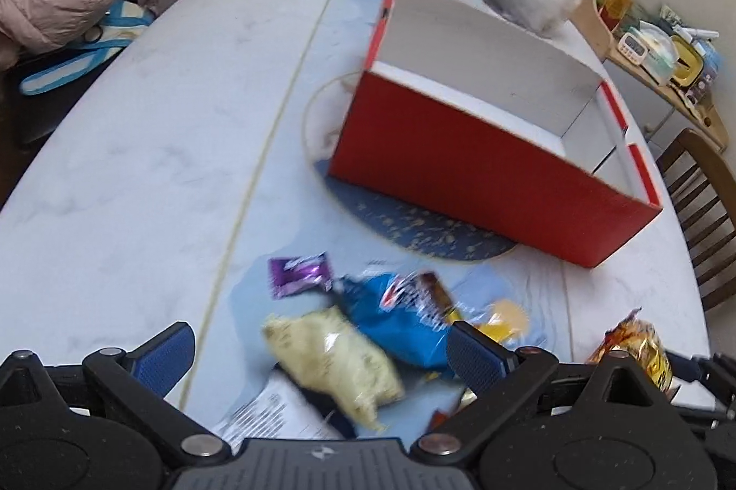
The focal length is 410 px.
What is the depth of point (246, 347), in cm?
23.9
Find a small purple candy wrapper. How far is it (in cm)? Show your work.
Location: (291, 275)
Endpoints: (270, 279), (330, 270)
Size in the image = √((330 - 270)² + (279 - 270)²) = 61 px
Real size ≈ 4.2 cm
Depth = focal length · real size / size in the image = 410 · 4.2 / 61 = 28.2 cm
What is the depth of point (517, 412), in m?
0.070
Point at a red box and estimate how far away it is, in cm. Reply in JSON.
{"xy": [480, 122], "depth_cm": 24.1}
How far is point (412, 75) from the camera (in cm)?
44.0
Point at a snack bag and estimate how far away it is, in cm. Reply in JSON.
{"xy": [636, 336], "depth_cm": 22.5}
